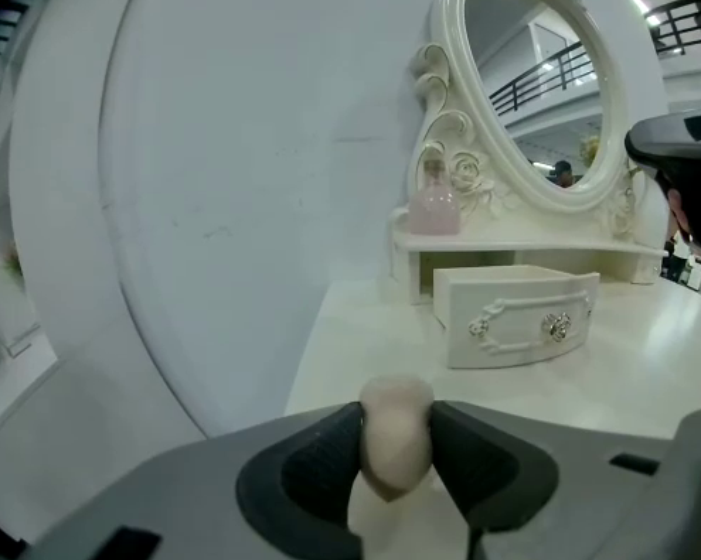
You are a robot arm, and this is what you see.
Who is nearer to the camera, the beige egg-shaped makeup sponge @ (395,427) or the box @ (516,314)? the beige egg-shaped makeup sponge
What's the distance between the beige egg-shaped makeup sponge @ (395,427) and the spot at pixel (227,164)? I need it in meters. 0.466 metres
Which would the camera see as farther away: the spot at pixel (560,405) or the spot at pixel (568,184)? the spot at pixel (568,184)
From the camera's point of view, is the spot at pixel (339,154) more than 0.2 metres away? yes
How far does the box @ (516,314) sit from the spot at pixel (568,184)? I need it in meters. 0.471 metres
